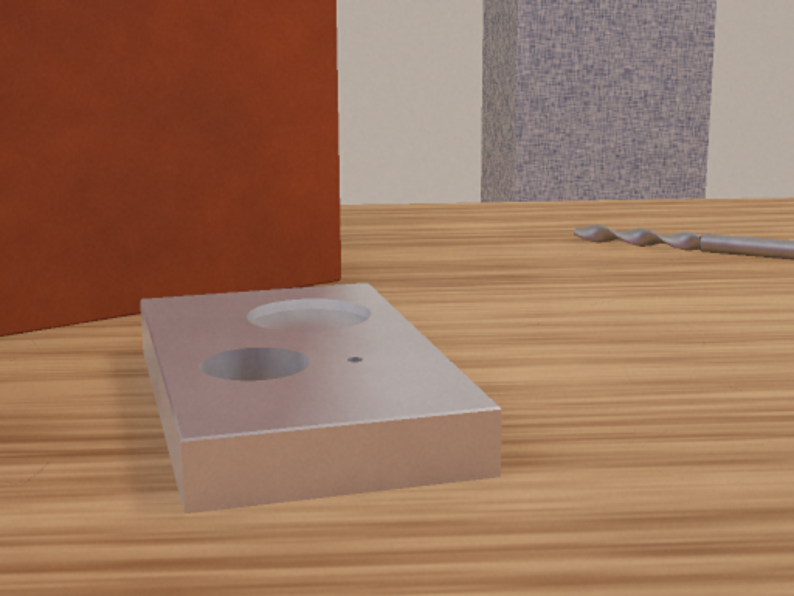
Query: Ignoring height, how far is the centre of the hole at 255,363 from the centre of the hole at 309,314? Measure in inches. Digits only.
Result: 1.8
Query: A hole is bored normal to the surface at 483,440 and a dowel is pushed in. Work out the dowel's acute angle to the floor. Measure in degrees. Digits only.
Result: 0
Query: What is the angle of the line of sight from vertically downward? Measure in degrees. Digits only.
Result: 75
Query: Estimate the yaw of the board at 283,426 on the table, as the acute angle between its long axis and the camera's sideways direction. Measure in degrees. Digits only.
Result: 75
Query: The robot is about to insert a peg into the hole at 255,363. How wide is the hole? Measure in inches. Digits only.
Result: 1.0
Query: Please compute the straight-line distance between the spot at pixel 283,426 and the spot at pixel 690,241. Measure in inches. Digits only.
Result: 10.8
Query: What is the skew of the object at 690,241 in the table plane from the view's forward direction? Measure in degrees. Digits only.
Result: 64
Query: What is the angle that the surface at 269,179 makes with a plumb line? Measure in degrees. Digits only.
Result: 0
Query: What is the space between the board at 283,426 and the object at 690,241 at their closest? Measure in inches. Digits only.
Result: 6.1
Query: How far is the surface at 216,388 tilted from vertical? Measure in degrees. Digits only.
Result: 90
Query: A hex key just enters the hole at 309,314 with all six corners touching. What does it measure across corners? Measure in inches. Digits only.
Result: 1.3
